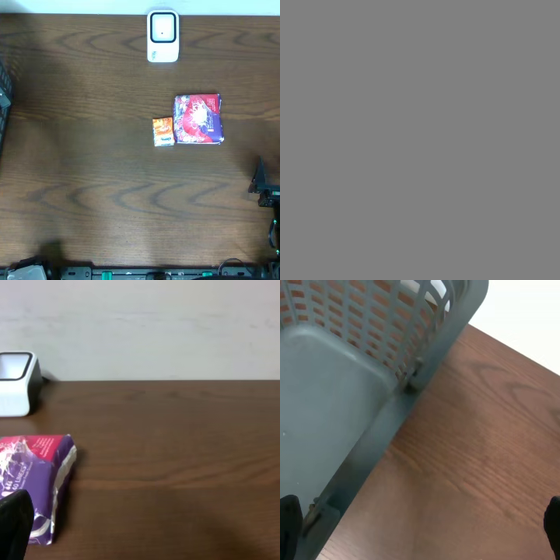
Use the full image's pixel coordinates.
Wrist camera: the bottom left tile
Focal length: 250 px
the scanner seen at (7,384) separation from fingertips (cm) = 43
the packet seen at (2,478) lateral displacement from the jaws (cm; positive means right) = -15
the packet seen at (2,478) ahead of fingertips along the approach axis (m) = 0.12
